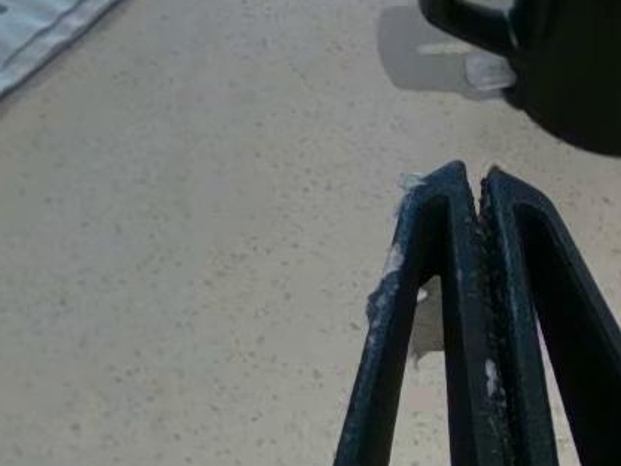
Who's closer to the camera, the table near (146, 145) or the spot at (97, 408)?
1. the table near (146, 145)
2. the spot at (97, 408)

2

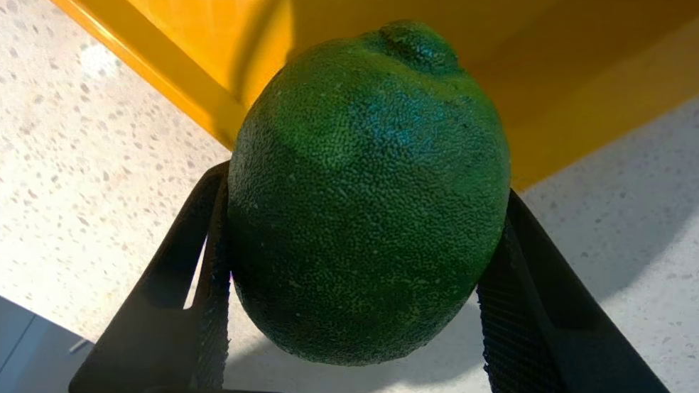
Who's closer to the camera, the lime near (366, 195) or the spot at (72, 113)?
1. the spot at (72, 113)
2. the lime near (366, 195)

2

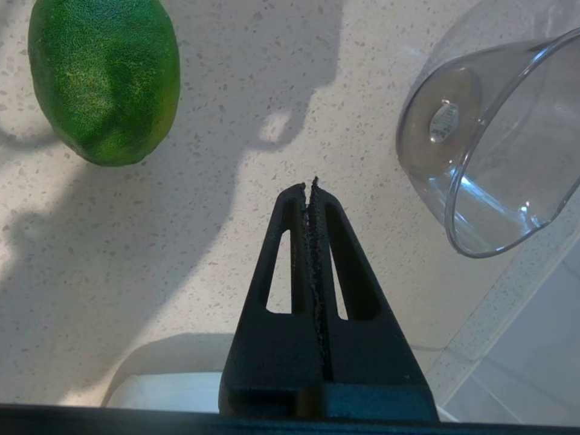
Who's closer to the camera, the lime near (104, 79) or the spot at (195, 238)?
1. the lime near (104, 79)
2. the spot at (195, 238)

1

